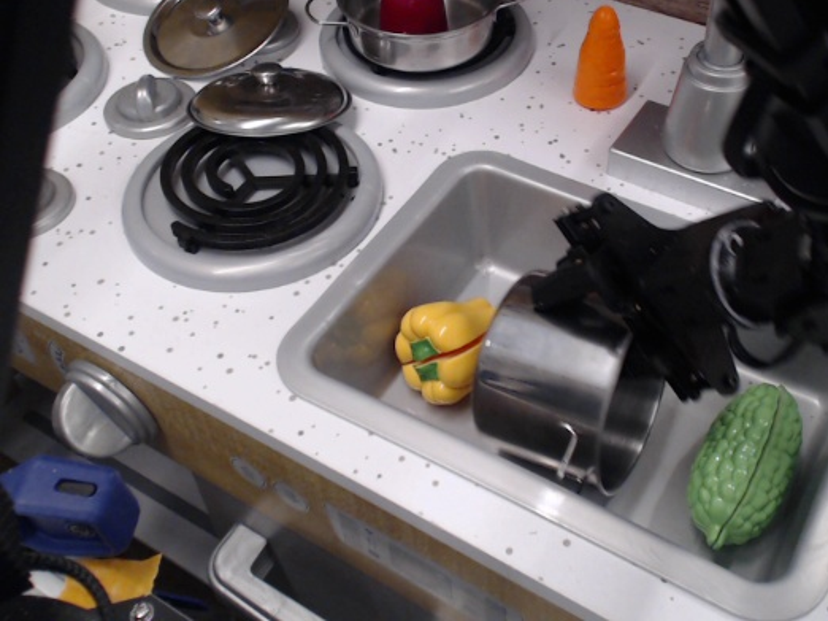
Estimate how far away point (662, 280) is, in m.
0.376
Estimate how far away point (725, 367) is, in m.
0.404
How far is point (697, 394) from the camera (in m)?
0.416
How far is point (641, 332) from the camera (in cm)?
41.2
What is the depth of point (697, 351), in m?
0.397
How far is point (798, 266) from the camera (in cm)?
32.7
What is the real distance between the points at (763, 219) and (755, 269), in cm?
3.6
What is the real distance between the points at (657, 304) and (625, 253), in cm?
2.4
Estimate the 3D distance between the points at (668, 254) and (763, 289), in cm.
6.2
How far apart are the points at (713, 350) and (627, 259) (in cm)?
5.6
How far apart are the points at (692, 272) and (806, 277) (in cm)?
5.0
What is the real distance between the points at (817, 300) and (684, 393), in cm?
11.3
